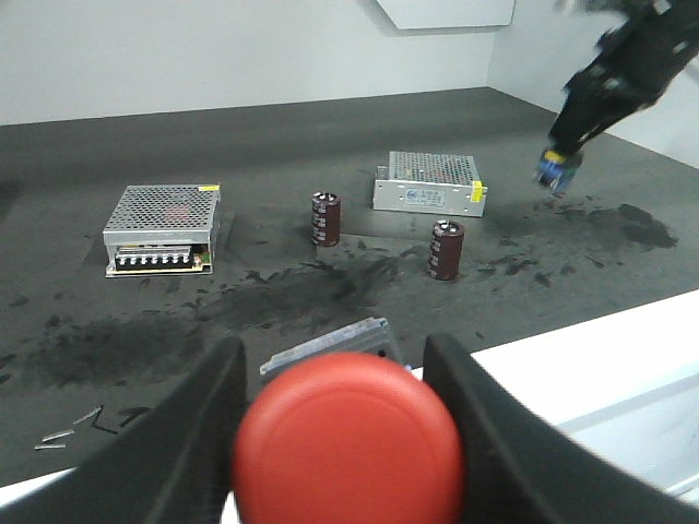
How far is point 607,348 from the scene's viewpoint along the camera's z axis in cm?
40.6

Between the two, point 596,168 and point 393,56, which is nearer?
point 596,168

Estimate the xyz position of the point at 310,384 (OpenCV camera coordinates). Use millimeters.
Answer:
(-4, 22, 82)

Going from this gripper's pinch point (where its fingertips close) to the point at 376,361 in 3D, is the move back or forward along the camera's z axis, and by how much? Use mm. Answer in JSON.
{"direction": "back", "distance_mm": 33}

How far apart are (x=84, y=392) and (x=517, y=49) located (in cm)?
102.1

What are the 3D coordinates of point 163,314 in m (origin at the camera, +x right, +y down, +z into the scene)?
(-0.147, 0.065, 0.459)

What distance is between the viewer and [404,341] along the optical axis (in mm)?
439

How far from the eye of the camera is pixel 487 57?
1159 millimetres

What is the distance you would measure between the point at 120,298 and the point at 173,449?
44.1cm

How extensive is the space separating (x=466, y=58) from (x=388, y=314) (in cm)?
83.8

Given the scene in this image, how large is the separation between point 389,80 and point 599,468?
3.569 ft

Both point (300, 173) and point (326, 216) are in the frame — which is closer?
point (326, 216)

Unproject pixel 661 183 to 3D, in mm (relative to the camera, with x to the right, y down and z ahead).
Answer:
(439, -74, 739)

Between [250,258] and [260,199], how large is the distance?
0.453ft

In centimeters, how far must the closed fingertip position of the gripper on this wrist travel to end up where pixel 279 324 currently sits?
33.8

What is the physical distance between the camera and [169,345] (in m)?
0.43

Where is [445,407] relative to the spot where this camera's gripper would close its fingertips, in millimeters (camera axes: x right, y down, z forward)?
(17, -3, -34)

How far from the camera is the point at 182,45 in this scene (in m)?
0.91

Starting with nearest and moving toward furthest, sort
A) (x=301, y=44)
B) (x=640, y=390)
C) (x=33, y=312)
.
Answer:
(x=640, y=390), (x=33, y=312), (x=301, y=44)

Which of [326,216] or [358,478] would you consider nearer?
[358,478]

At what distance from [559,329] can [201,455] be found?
1.444ft

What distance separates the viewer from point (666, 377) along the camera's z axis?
1.316 feet

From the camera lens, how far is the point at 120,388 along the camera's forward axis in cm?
38.5

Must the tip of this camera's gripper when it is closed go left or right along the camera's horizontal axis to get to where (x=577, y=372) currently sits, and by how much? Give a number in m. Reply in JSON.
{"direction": "right", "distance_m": 0.169}

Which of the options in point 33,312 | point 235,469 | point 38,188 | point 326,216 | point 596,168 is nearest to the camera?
point 235,469

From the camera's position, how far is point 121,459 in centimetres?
6.8

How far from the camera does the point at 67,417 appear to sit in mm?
362
